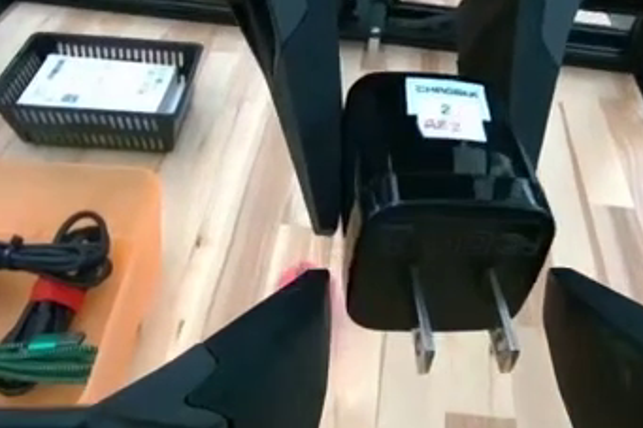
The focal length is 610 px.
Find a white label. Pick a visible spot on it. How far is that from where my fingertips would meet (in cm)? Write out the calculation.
Where the fingertips would meet: pixel (445, 297), depth ≈ 11.0 cm
White label: pixel (76, 82), depth ≈ 53.9 cm
Ahead = object depth - fingertip depth = 53.9 - 11.0 = 42.9 cm
Right of the fingertips ≈ -28.7 cm
Down from the fingertips ≈ -11.6 cm
Straight-line distance = √(ahead² + right² + down²) = √(42.9² + (-28.7)² + (-11.6)²) = 52.9 cm
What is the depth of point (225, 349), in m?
0.07
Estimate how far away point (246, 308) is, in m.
0.43
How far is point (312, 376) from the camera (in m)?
0.09
